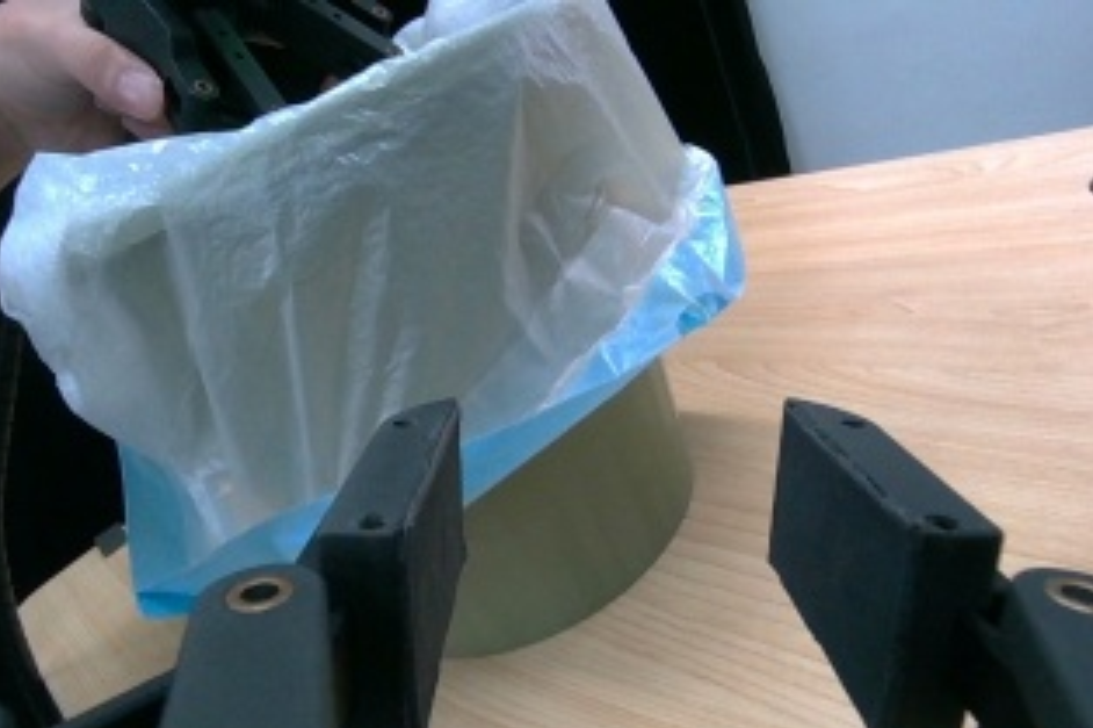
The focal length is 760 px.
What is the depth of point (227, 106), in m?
0.253
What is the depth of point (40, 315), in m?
0.202
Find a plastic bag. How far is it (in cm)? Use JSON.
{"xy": [450, 235], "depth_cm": 20.2}
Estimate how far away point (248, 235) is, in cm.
18.8
